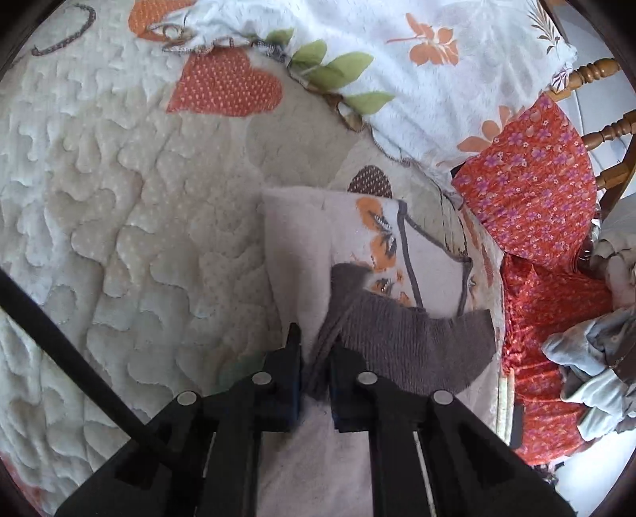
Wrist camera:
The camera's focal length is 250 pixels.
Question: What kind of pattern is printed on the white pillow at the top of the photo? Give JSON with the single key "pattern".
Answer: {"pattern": "leaves and flowers"}

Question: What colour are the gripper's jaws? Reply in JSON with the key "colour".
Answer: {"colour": "black"}

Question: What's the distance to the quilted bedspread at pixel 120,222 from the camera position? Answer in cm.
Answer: 8.2 cm

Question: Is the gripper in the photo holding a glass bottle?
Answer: No, it isn't.

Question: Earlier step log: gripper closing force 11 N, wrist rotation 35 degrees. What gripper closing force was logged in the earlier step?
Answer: 11 N

